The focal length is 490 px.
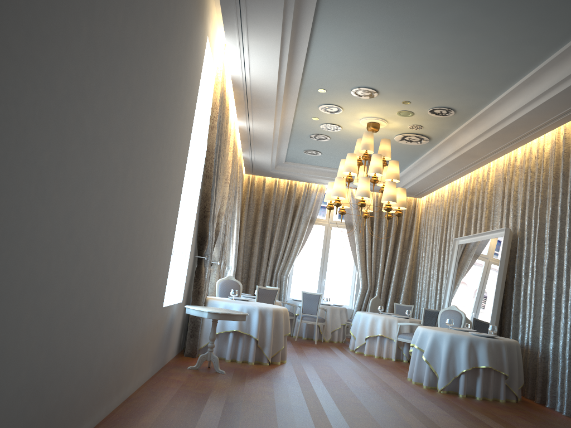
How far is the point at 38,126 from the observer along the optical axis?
2162 millimetres

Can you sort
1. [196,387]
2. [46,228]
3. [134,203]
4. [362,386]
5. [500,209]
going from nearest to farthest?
[46,228], [134,203], [196,387], [362,386], [500,209]

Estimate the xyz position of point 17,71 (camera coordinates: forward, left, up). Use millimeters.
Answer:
(1930, 1048, 558)

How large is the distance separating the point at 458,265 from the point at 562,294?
3.13 metres

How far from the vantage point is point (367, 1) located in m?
5.35

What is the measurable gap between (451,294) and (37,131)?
9.37 metres

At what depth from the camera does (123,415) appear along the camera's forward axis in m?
3.96

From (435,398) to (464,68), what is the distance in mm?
4355

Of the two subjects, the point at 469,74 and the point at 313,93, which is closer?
the point at 469,74

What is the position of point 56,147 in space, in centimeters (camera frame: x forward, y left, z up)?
(236, 109, 32)

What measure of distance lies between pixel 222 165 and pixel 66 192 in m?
5.52

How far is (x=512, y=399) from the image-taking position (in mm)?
6941

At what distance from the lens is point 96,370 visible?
136 inches

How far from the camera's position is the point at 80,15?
243cm

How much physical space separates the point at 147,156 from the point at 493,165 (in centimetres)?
787

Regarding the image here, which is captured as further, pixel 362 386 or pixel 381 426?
pixel 362 386

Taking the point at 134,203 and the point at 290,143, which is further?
the point at 290,143

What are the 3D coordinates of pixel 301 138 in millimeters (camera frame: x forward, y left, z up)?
(10598, -353, 1619)

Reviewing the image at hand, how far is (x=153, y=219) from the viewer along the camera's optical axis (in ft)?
14.9

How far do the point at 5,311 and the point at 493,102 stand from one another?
715cm

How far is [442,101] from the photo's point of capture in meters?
7.68

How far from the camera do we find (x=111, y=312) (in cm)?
362

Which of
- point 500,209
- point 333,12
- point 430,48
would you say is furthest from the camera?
point 500,209
